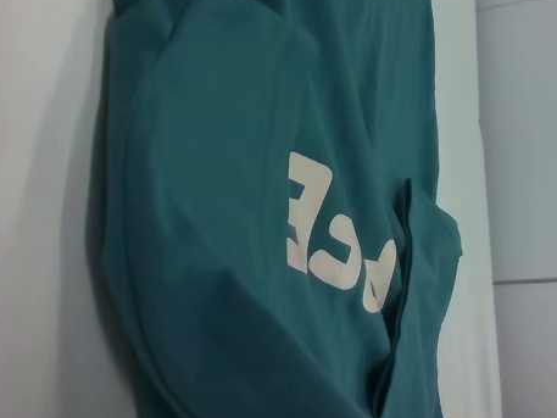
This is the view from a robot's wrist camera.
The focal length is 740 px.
> Report the depth value at the shirt at (x=262, y=68). I need it in centimeters. Digits only.
27.7
> How far is it from the shirt at (x=262, y=68) over to the spot at (x=494, y=176) in centimeters? Digits only.
74.0
> Which is closest to the camera between the spot at (x=494, y=176) and the spot at (x=293, y=185)?
spot at (x=293, y=185)
> Which is closest to the camera between the spot at (x=184, y=380) and the spot at (x=330, y=283)?
spot at (x=184, y=380)
> How much distance separates the camera from the spot at (x=295, y=11) in centimeters? Digits only.
36.1
> does the camera sit more than 200 centimeters from the spot at (x=524, y=377)
Write 1 for yes and 0 for no.
0
